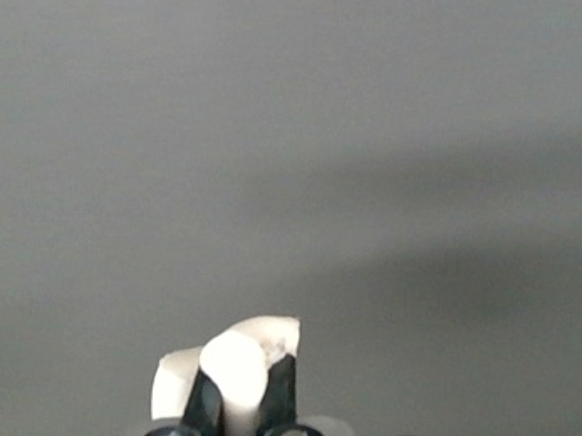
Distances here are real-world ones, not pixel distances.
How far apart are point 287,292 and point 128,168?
114mm

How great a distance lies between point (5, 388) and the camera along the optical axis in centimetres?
38.9

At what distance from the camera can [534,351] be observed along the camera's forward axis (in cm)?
39.3

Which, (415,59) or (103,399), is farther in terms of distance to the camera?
(103,399)

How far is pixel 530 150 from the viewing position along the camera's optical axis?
0.36 meters

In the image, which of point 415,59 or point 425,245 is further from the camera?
point 425,245

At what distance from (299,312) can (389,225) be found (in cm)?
7.3

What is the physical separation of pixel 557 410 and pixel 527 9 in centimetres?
24.0

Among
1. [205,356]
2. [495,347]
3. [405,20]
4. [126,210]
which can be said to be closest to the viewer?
[205,356]

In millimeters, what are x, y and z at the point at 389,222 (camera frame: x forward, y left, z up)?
(368, -56, -2)

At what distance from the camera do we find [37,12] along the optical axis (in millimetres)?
331

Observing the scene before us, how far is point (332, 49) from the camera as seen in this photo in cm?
34.1

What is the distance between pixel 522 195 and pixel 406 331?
4.05 inches

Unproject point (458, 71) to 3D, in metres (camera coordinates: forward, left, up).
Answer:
(0.347, -0.091, 0.079)

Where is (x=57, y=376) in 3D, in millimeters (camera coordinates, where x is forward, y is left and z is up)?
(387, 137, -93)

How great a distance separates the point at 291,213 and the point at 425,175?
78 mm

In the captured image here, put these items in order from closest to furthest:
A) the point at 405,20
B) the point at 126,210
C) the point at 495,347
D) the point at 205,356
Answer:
1. the point at 205,356
2. the point at 405,20
3. the point at 126,210
4. the point at 495,347

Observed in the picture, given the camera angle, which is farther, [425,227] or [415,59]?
[425,227]

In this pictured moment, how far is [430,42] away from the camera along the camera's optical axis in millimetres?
342

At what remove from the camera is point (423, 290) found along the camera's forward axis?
0.38 m

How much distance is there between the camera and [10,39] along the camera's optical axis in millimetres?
335

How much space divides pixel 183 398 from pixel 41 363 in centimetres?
25.6

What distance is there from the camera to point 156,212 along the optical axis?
1.189 feet
